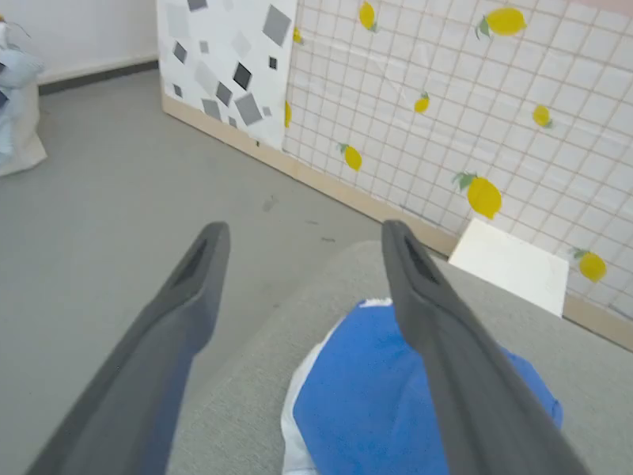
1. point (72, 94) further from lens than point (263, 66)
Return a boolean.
true
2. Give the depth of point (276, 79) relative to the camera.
40.9 inches
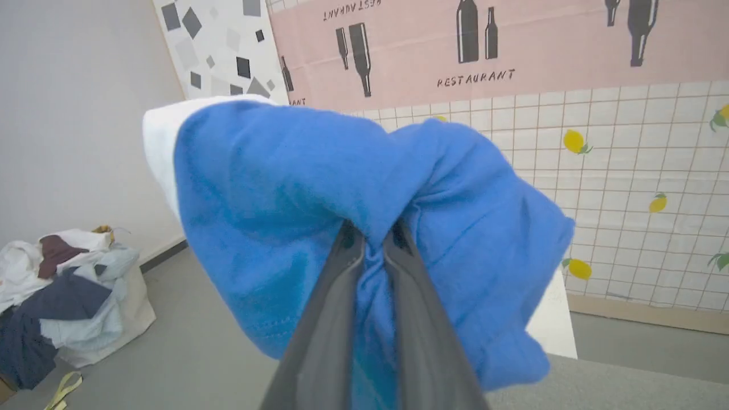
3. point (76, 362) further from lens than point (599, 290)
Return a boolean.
true
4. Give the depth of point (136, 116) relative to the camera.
50.7 inches
